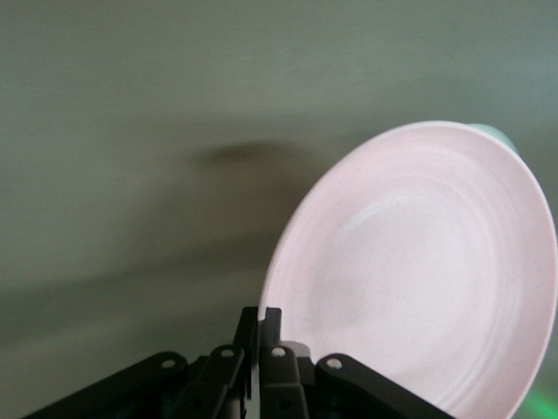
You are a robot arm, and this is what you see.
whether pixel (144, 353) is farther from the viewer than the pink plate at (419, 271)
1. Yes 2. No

1

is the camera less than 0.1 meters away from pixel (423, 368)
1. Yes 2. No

2

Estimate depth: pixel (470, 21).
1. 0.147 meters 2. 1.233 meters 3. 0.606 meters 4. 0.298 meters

4

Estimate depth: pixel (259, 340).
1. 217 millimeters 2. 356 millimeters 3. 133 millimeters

3

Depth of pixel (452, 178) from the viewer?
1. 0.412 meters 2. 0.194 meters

2

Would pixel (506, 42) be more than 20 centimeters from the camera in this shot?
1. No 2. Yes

2

